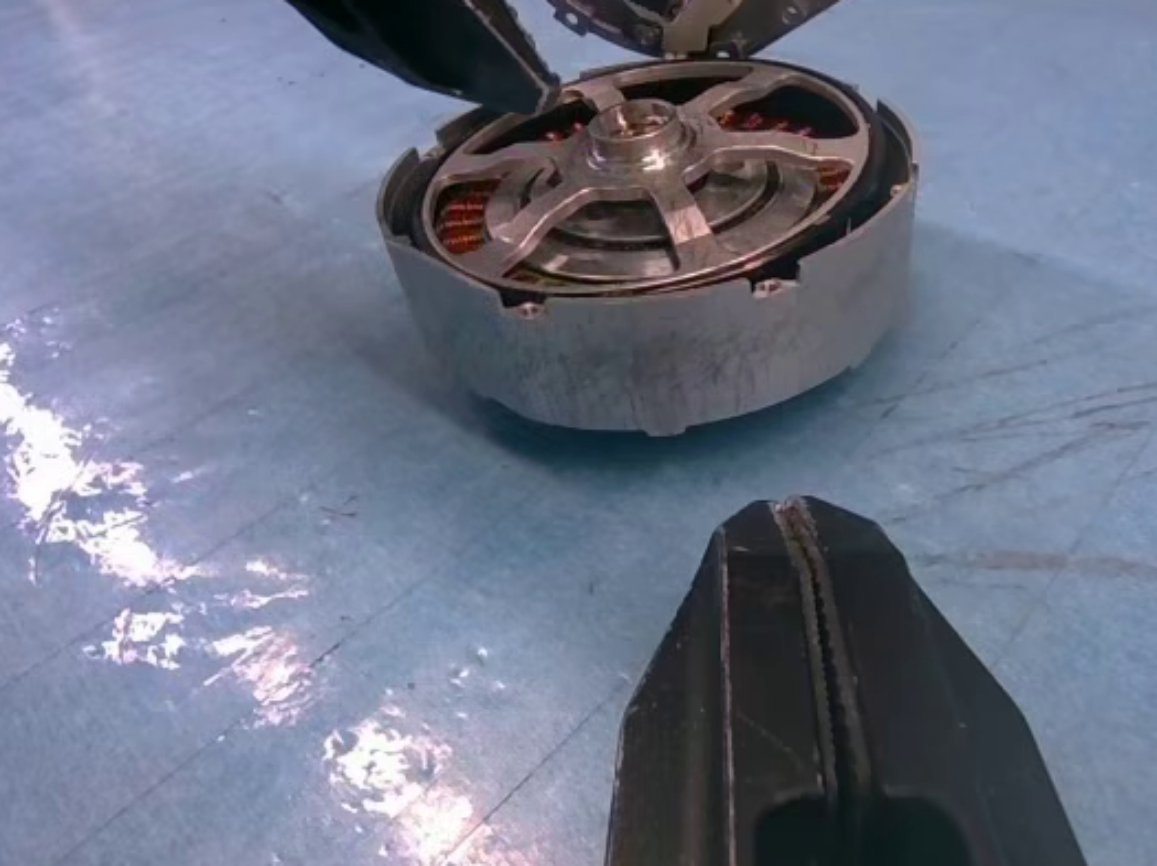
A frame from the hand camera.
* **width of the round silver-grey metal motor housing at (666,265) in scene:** 8.8 centimetres
